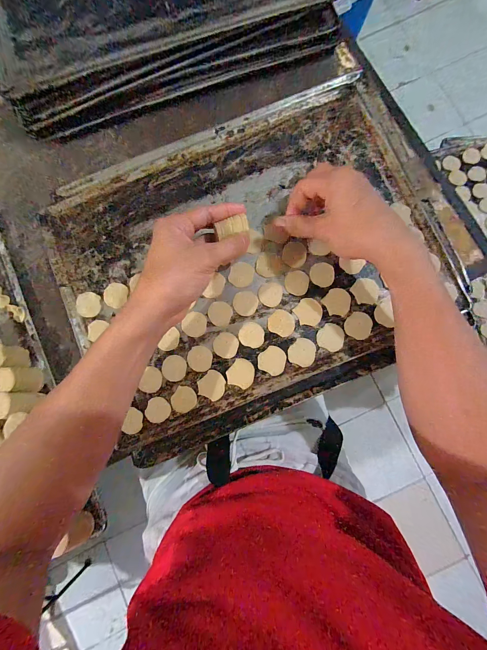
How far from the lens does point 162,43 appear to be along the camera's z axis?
14.80 inches

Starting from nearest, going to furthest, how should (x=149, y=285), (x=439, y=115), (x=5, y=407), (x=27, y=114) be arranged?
1. (x=149, y=285)
2. (x=5, y=407)
3. (x=27, y=114)
4. (x=439, y=115)

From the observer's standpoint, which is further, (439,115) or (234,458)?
(439,115)

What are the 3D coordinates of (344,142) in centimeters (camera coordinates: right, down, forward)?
(13.3, -23.8, 36.0)

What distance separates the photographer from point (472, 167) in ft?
1.728

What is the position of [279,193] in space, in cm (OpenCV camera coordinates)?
(4.8, -17.1, 35.9)

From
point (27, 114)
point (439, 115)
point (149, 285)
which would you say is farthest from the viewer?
point (439, 115)

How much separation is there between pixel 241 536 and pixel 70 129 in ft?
1.782

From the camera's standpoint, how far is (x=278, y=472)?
0.356 metres

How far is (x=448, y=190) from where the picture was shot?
366mm

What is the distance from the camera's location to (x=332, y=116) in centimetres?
36.4

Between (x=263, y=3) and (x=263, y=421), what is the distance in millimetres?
604

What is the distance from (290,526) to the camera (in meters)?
0.280

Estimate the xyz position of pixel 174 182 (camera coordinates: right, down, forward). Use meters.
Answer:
(-0.091, -0.188, 0.365)

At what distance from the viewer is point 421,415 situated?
27.3cm

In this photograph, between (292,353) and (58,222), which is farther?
(58,222)

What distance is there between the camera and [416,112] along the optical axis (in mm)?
1428

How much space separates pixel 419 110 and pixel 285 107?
61.17 inches

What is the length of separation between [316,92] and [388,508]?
1338mm

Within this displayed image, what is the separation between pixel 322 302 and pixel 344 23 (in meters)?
1.047

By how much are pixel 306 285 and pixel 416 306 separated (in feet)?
0.403

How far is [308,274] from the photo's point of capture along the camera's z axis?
341 mm
